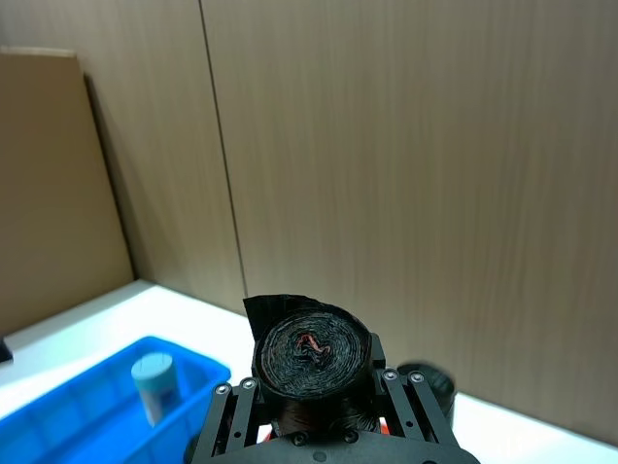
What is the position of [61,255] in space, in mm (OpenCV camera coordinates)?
(-523, 49, 802)

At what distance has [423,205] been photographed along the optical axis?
0.452 m

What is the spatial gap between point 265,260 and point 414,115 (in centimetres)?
34.2

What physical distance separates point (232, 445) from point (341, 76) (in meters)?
0.437

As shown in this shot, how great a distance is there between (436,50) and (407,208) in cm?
17.5

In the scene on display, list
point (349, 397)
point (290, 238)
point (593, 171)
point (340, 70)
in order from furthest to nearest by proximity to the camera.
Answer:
point (290, 238) → point (340, 70) → point (593, 171) → point (349, 397)

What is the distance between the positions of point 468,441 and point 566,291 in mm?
201

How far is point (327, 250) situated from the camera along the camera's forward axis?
1.839 feet

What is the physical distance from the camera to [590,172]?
34.5cm

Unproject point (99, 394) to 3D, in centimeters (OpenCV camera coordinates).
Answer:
(-27.9, 21.6, 50.5)

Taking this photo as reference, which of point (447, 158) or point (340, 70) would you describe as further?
point (340, 70)

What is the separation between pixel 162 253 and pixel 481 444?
69.3cm

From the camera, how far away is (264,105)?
550 millimetres

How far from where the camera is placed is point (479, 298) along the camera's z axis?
444 mm

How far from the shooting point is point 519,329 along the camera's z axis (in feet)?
1.402

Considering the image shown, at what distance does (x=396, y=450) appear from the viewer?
107 millimetres

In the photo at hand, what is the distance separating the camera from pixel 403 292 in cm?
50.5

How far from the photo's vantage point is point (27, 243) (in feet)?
2.460

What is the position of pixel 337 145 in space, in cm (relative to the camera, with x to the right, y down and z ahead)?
(3.7, -11.2, 49.8)

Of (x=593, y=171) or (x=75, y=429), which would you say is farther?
(x=75, y=429)

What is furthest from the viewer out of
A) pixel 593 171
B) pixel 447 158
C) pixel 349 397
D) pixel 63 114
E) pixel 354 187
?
pixel 63 114

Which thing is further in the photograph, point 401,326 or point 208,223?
point 208,223

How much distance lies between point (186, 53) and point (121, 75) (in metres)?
0.202
